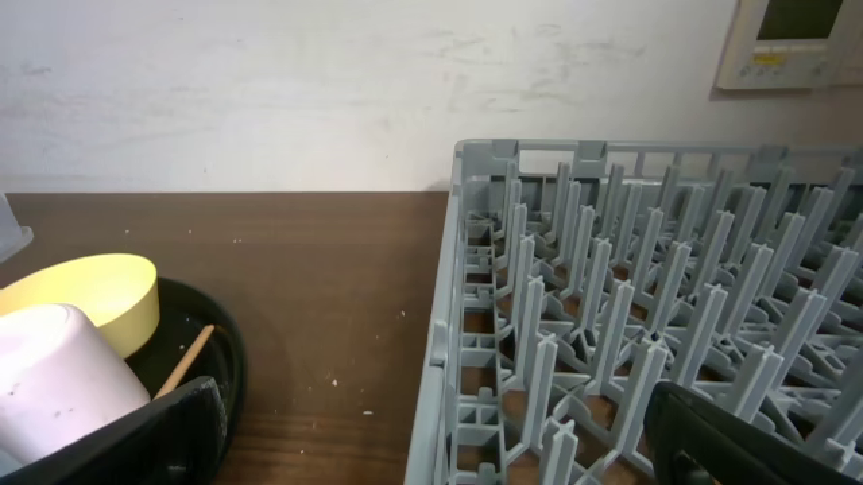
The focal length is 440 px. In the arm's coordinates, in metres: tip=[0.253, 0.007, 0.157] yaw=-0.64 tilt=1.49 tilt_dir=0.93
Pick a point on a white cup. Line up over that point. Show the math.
White cup: at (61, 384)
Going straight down, the gripper lands: below the image
Error right in the image ≈ -0.204 m
Error up in the image ≈ 0.101 m
Image right, in the arm's axes = (cos(yaw), sin(yaw)) = (cos(-0.64), sin(-0.64)) = (0.802, -0.597)
Image up, in the arm's axes = (-sin(yaw), cos(yaw)) = (0.597, 0.802)
Move = error right · image right + error up · image up = -0.204 · (0.802, -0.597) + 0.101 · (0.597, 0.802) = (-0.103, 0.203) m
Goal = tip + move = (0.253, 0.007) + (-0.103, 0.203) = (0.150, 0.210) m
Distance to move = √((-0.103)² + 0.203²) = 0.228 m
Lined up to begin with (within 0.02 m)? 0.228 ≥ 0.02, so no
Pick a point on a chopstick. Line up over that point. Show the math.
Chopstick: at (185, 361)
Going straight down, the gripper lands: below the image
Error right in the image ≈ -0.190 m
Error up in the image ≈ 0.179 m
Image right, in the arm's axes = (cos(yaw), sin(yaw)) = (cos(-0.64), sin(-0.64)) = (0.802, -0.597)
Image up, in the arm's axes = (-sin(yaw), cos(yaw)) = (0.597, 0.802)
Move = error right · image right + error up · image up = -0.190 · (0.802, -0.597) + 0.179 · (0.597, 0.802) = (-0.046, 0.257) m
Goal = tip + move = (0.253, 0.007) + (-0.046, 0.257) = (0.207, 0.264) m
Distance to move = √((-0.046)² + 0.257²) = 0.261 m
Lined up to begin with (within 0.02 m)? 0.261 ≥ 0.02, so no
